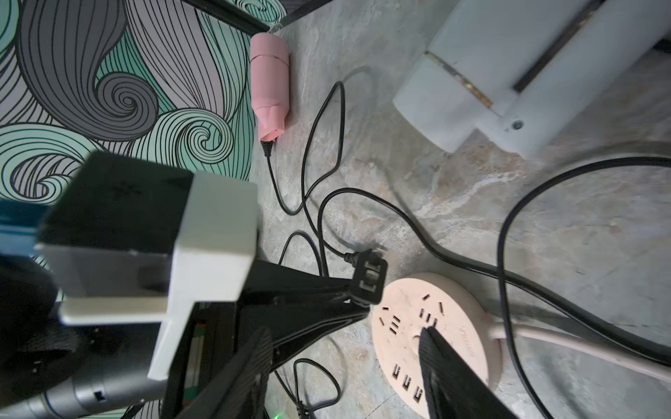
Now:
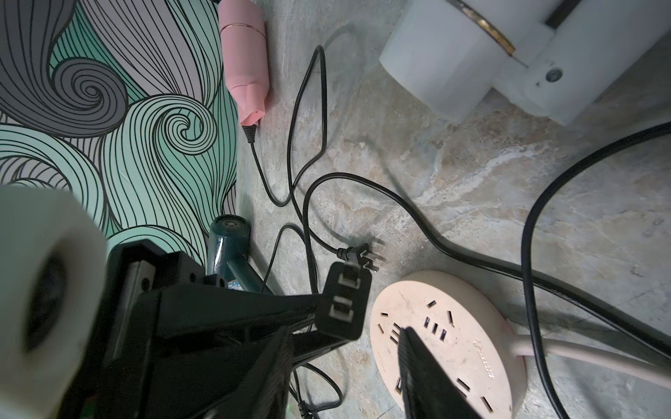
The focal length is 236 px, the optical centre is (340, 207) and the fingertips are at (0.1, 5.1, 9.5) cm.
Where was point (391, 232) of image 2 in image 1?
[393, 239]
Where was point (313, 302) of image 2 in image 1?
[342, 284]
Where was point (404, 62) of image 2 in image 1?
[411, 107]
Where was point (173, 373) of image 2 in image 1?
[253, 316]
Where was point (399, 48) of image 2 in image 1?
[409, 97]
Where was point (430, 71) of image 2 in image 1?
[430, 115]
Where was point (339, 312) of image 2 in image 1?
[366, 285]
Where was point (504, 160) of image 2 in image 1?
[486, 183]
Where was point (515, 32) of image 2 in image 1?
[492, 93]
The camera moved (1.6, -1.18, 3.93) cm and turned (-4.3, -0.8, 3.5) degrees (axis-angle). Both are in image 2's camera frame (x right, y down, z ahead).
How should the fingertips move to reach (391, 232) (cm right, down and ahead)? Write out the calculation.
In image 1: (393, 239)
Lens distortion: small
Without the rotation = (393, 239) rotated by (4.3, 0.8, -3.5) degrees = (397, 218)
Parallax in y = 218 − 232 = -14 px
Pixels from centre = 218 − 207 = 11 px
Depth = (focal length × move down − pixels from centre × move ahead) ÷ parallax = (236 × (-1.18) − 11 × 3.93) ÷ (-14) = (-278.48 − 43.23) ÷ (-14) = -321.71 ÷ (-14) = 23.0 cm
Right of the camera = (x − centre x) × depth ÷ focal length = (391 − 340) × 23.0 ÷ 236 = 5.0 cm
Down from the camera = (y − centre y) × depth ÷ focal length = (232 − 207) × 23.0 ÷ 236 = 2.4 cm
From the fingertips = (right, down, depth) − fingertips = (5.0, 2.4, 23.0) − (0.1, 5.1, 9.5) = (4.9, -2.7, 13.5) cm
Would the fingertips close on that exact spot? no
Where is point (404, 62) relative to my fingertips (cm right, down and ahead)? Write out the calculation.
In image 1: (411, 107)
Lens distortion: small
Without the rotation = (411, 107) rotated by (4.3, 0.8, -3.5) degrees = (410, 80)
Parallax in y = 80 − 62 = 18 px
Pixels from centre = 80 − 207 = -127 px
Depth = (focal length × move down − pixels from centre × move ahead) ÷ parallax = (236 × (-1.18) − (-127) × 3.93) ÷ 18 = (-278.48 − (-499.11)) ÷ 18 = 220.63 ÷ 18 = 12.3 cm
Right of the camera ≈ 3.3 cm
Down from the camera ≈ -7.0 cm
From the fingertips = (right, down, depth) − fingertips = (3.3, -7.0, 12.3) − (0.1, 5.1, 9.5) = (3.2, -12.1, 2.8) cm
Would the fingertips close on that exact spot? no
